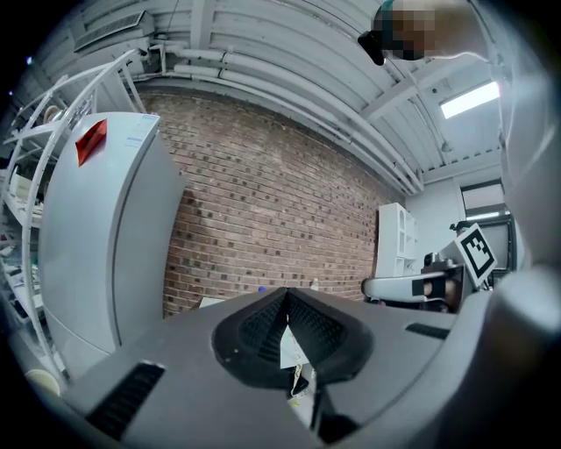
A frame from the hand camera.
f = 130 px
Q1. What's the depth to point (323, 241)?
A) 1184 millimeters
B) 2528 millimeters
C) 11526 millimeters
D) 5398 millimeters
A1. A

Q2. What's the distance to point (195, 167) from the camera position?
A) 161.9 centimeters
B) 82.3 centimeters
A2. B

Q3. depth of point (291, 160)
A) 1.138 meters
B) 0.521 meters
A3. A

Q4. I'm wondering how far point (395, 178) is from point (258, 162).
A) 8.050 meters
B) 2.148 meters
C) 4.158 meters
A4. B

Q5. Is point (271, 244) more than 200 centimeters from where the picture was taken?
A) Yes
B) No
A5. B

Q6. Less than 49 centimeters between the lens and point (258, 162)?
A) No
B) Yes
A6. A

